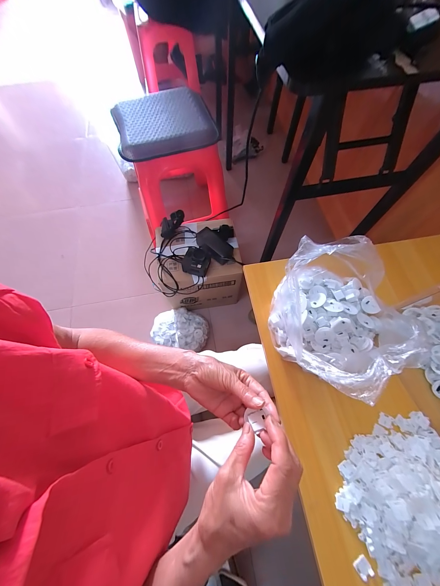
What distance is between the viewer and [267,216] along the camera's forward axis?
1.921 metres

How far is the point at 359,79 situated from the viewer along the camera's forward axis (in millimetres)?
374

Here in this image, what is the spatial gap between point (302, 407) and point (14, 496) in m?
0.393

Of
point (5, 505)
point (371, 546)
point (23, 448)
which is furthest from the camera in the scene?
point (371, 546)

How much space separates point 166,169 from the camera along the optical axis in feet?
2.580

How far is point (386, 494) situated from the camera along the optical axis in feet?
1.056

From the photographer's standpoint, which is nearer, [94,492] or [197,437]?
[94,492]

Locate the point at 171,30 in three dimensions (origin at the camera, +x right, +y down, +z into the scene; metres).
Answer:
(-0.271, -1.466, 1.238)

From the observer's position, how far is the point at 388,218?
0.764m

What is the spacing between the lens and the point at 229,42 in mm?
1080

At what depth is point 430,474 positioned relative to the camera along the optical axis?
327 millimetres

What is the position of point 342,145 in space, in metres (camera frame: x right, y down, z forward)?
(0.297, -0.356, 0.537)

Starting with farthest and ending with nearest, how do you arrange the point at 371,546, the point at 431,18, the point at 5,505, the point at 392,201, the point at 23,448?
1. the point at 392,201
2. the point at 431,18
3. the point at 371,546
4. the point at 23,448
5. the point at 5,505

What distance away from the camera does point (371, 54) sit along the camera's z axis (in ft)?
1.214

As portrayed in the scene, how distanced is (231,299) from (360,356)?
635 millimetres

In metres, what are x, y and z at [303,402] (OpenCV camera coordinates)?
(0.152, 0.200, 0.405)

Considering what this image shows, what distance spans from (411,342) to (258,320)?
0.273 m

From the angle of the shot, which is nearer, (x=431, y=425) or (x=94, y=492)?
(x=94, y=492)

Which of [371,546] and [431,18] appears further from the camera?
[431,18]

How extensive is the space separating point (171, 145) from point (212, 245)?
0.343 meters

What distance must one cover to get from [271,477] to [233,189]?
4.852 ft

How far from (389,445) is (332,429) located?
0.084m

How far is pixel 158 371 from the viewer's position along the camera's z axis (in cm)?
31.1
